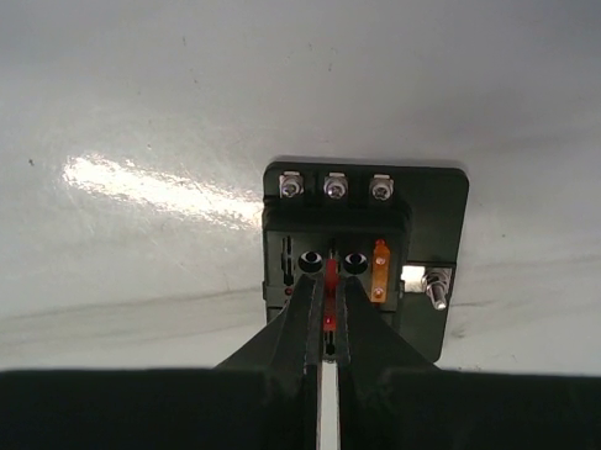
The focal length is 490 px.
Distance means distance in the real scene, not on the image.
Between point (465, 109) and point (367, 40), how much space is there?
0.128 feet

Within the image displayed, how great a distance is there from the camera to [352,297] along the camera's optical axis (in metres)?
0.12

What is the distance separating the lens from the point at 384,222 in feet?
0.53

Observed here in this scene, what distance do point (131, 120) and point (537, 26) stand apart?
0.437ft

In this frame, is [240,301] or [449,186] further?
[240,301]

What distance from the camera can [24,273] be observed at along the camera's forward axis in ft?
0.66

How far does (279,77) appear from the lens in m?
0.16

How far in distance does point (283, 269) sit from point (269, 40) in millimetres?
75

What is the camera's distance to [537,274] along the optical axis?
0.18 m

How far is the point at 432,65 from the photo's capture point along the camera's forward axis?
149mm

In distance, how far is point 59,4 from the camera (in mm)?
153

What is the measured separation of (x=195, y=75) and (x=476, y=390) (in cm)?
14.7

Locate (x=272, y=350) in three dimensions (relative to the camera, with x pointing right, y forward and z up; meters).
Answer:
(-0.005, 0.087, -0.022)

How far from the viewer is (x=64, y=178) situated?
18.0 cm

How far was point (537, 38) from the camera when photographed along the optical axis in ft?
0.47

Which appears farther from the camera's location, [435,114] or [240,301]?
[240,301]

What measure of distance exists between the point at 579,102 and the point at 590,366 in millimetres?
118

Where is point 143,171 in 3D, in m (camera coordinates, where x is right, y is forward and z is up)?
(-0.055, 0.176, 0.019)

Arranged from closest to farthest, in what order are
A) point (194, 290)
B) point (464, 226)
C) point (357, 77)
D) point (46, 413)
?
point (46, 413) < point (357, 77) < point (464, 226) < point (194, 290)

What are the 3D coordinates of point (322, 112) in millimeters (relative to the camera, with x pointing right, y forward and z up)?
(8, 160, 37)

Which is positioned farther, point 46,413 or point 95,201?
point 95,201

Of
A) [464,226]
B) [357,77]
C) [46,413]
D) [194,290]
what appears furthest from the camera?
[194,290]

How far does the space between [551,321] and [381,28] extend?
13.3 centimetres
